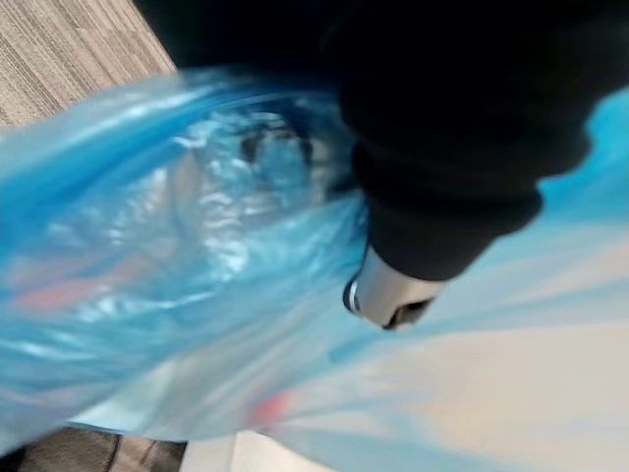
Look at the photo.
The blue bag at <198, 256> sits 0.087 m from the camera.
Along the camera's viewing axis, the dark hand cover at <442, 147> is 0.054 m out.
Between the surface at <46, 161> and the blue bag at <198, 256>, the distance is 0.039 m.
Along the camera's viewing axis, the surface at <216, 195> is 0.077 m out.
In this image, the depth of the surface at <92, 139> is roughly 0.064 m.
